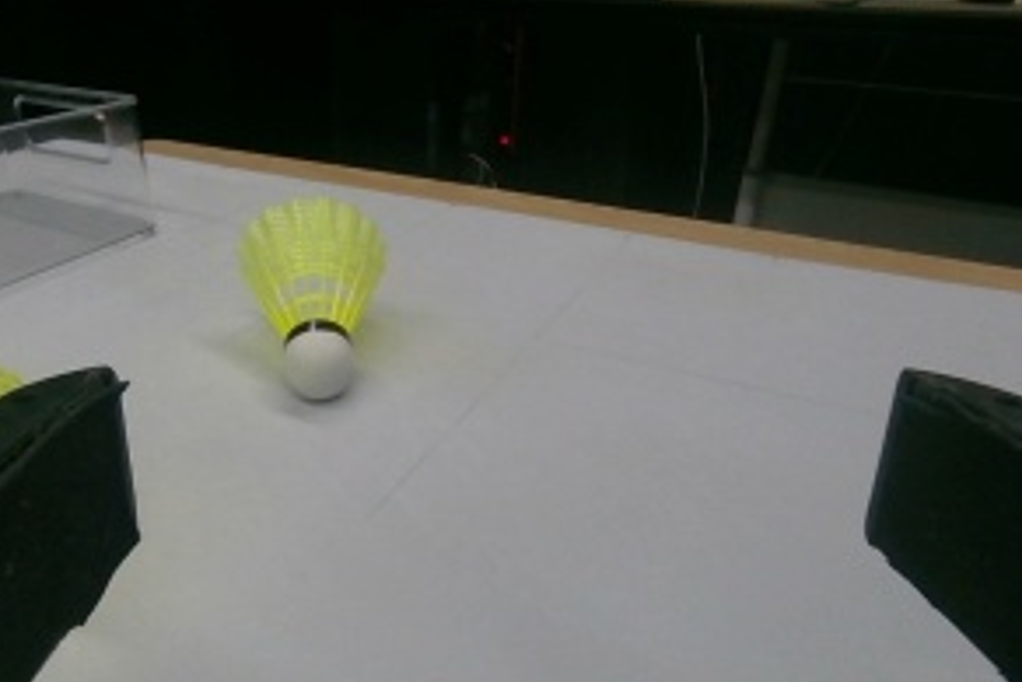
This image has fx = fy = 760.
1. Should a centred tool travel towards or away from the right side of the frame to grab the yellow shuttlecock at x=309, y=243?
away from
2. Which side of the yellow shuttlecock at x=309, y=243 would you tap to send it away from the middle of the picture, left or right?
right
